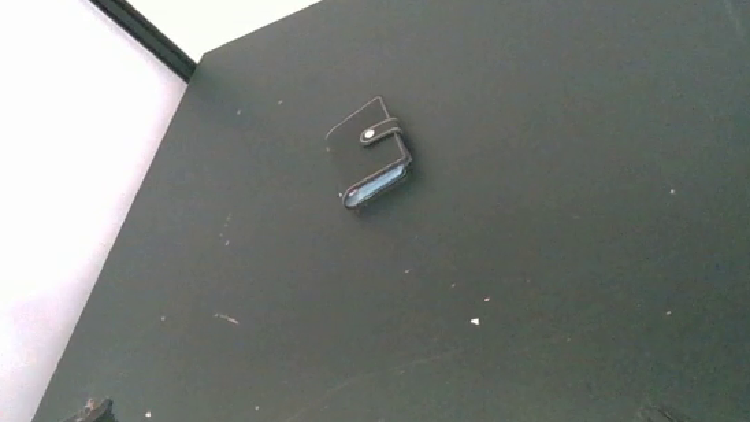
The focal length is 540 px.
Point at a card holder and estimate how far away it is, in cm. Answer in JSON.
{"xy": [368, 151], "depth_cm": 50.8}
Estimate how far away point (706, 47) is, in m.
0.375
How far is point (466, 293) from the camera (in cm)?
39.8
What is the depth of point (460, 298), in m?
0.400
